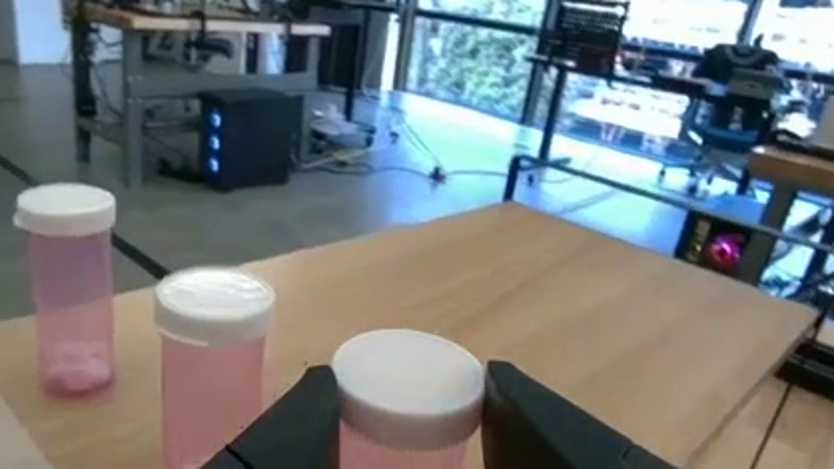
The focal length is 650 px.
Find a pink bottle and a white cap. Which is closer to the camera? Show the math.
Pink bottle: pixel (66, 214), depth ≈ 17.3 cm
White cap: pixel (412, 378), depth ≈ 10.4 cm
Depths: 10.4 < 17.3
Answer: white cap
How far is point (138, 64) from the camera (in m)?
3.218
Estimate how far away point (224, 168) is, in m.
3.241
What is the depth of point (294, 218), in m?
3.077
